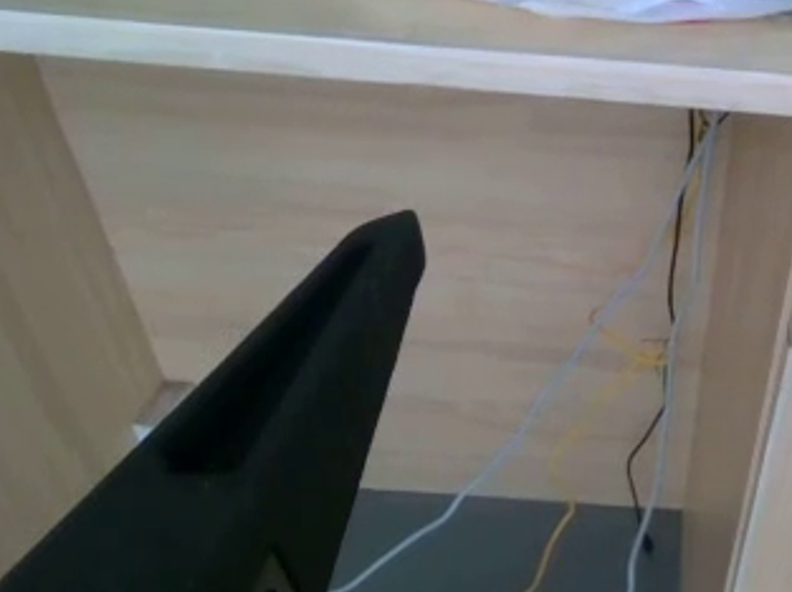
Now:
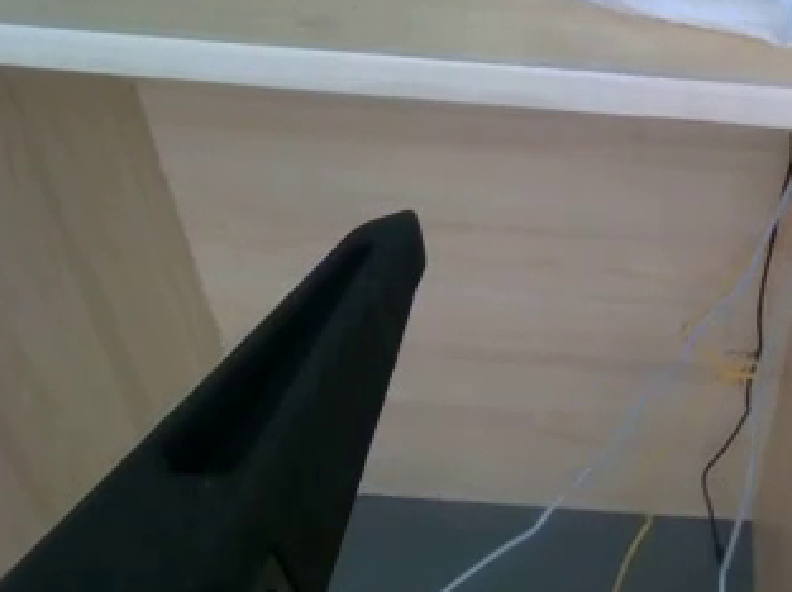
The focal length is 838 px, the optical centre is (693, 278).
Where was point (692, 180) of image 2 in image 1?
[594, 167]
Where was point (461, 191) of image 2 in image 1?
[368, 176]
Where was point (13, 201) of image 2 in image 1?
out of view
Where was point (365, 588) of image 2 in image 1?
hidden
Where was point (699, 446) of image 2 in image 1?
[622, 434]
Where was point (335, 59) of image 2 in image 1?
[86, 24]
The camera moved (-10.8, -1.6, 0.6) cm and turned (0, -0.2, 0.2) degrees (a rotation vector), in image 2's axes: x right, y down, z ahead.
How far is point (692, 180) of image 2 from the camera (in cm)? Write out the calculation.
Match in image 1: (594, 167)
Lens distortion: small
Without the rotation = (594, 167) rotated by (0, 0.2, -0.2) degrees = (597, 167)
Disparity in x = 597 - 692 = -95 px
Pixels from centre = 597 - 693 = -96 px
Depth = (focal length * move right - pixels from centre * move ahead) / disparity = (838 * (-10.8) - (-96) * 0.6) / (-95) = (-9050.4 - (-57.6)) / (-95) = -8992.8 / (-95) = 94.7 cm
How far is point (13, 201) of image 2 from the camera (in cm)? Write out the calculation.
Match in image 1: out of view, so can't triangulate
Estimated depth ≈ 75.0 cm
